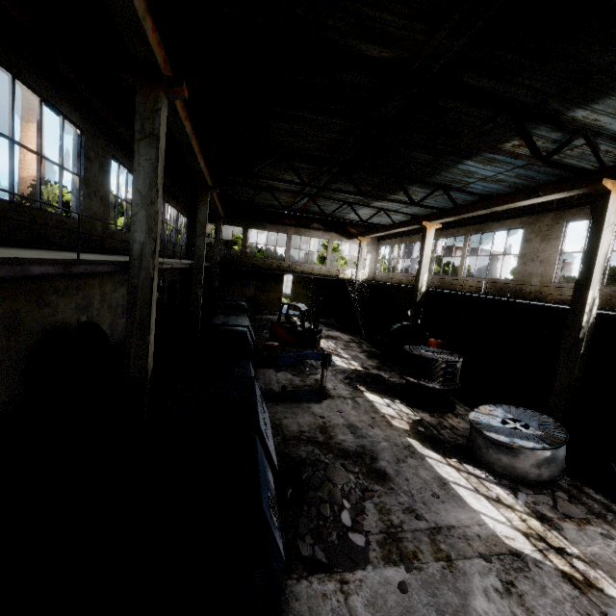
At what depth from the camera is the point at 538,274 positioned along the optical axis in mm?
14031

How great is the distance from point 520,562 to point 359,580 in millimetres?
2784

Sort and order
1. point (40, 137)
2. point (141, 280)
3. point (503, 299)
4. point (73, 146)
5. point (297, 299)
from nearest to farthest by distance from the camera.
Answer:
point (141, 280) < point (40, 137) < point (73, 146) < point (503, 299) < point (297, 299)

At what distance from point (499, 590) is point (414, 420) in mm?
5351

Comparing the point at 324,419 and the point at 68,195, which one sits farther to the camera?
the point at 68,195

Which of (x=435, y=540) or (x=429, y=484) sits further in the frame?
(x=429, y=484)

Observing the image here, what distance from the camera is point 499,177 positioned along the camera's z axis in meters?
14.2

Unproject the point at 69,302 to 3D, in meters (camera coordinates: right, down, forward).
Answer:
(-7.06, -0.16, 9.12)

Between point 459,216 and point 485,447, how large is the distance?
11.4 meters

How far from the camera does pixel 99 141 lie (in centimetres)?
1005

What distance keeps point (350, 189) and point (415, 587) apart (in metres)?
18.8

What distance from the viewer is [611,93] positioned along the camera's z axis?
7.84 metres

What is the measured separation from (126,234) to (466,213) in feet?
50.2

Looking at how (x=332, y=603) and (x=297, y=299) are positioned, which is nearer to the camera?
(x=332, y=603)

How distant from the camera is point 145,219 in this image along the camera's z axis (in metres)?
6.43

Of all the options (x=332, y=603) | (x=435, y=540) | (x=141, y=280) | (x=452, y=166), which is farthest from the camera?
(x=452, y=166)

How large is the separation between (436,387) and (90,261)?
1015 centimetres

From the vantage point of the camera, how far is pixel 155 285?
6.94m

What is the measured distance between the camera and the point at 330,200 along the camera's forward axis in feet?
75.3

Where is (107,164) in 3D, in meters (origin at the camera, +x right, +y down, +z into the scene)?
(-6.99, -5.01, 10.73)

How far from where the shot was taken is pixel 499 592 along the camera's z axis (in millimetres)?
4453

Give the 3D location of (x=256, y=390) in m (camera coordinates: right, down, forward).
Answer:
(-1.03, 1.64, 6.14)

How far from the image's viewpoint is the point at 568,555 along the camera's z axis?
523 cm
